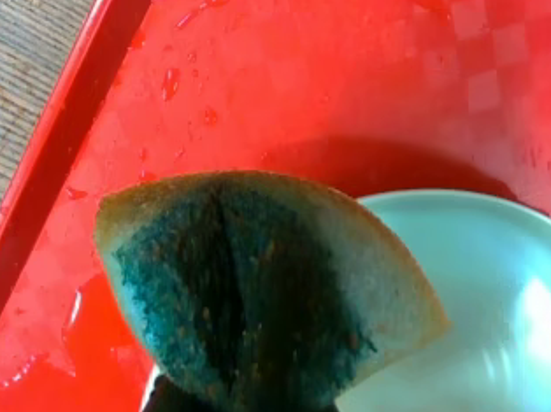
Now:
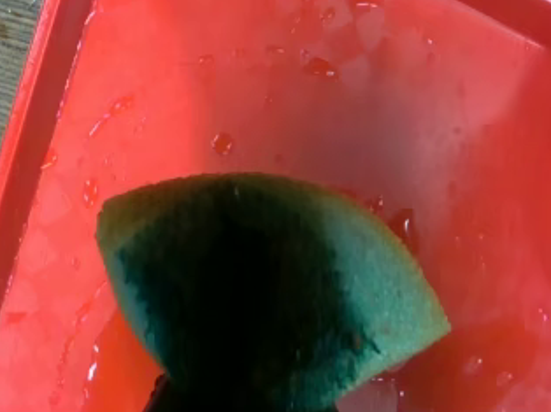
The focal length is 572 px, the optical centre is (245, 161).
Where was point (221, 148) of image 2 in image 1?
[310, 67]
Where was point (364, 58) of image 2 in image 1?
[481, 0]
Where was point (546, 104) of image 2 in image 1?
out of view
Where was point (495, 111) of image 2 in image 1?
out of view
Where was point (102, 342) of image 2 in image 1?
hidden
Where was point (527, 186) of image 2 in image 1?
out of view
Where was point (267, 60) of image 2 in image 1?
out of view
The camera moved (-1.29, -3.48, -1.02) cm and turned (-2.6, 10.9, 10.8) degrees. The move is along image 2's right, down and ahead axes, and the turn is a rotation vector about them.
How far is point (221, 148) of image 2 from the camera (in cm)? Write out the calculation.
Match in image 1: (310, 67)
Lens distortion: small
Corrected for the turn = (310, 67) rotated by (2.6, -10.9, -10.8) degrees = (180, 40)
Shift in y = 40 - 148 = -108 px
Pixels from centre = 40 - 161 = -121 px
Depth = (focal length * move down - pixels from centre * move ahead) / shift = (572 * (-3.48) - (-121) * (-1.02)) / (-108) = (-1990.56 - 123.42) / (-108) = -2113.98 / (-108) = 19.6 cm
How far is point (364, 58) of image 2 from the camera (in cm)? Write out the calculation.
Match in image 1: (481, 0)
Lens distortion: small
Corrected for the turn = (481, 0) rotated by (2.6, -10.9, -10.8) degrees = (330, -49)
Shift in y = -49 - 58 = -107 px
Pixels from centre = -49 - 161 = -210 px
Depth = (focal length * move down - pixels from centre * move ahead) / shift = (572 * (-3.48) - (-210) * (-1.02)) / (-107) = (-1990.56 - 214.2) / (-107) = -2204.76 / (-107) = 20.6 cm
